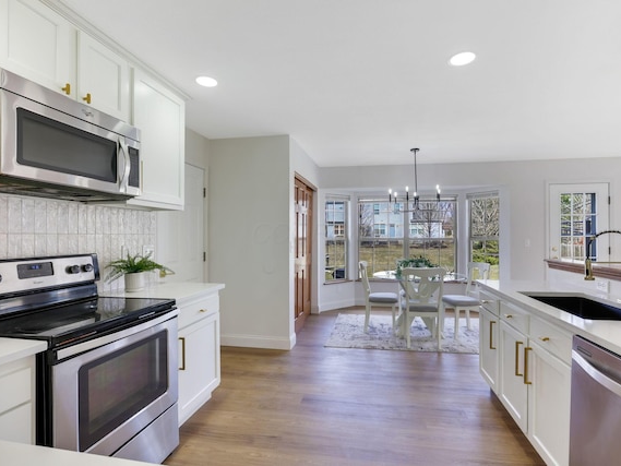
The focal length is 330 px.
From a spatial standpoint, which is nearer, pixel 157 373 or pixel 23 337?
pixel 23 337

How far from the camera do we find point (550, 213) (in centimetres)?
474

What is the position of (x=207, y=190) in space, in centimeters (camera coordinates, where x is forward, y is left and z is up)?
(377, 114, 48)

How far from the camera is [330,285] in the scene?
18.4ft

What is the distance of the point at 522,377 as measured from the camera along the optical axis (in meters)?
1.90

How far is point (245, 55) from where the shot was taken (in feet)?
6.81

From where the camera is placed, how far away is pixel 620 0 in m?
1.51

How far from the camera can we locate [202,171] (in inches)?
146

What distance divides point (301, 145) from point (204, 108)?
4.81 ft

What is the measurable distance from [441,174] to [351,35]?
3715mm

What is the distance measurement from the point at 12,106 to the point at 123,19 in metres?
0.76

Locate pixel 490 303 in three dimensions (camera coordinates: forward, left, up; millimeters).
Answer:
(2469, -1366, -537)

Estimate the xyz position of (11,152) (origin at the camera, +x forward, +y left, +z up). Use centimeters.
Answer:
(133, 116, 31)

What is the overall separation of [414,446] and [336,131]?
113 inches

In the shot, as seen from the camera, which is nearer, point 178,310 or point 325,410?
point 178,310

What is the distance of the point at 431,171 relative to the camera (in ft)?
16.8

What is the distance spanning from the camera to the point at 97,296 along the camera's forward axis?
2.06 metres

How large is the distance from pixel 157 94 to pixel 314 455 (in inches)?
99.5

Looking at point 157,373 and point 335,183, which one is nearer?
point 157,373

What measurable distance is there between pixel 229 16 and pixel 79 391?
182cm

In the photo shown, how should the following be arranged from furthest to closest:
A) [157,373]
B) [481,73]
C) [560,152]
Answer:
[560,152] > [481,73] > [157,373]

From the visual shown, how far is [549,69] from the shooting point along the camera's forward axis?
7.03 feet

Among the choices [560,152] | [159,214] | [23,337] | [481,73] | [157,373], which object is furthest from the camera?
[560,152]
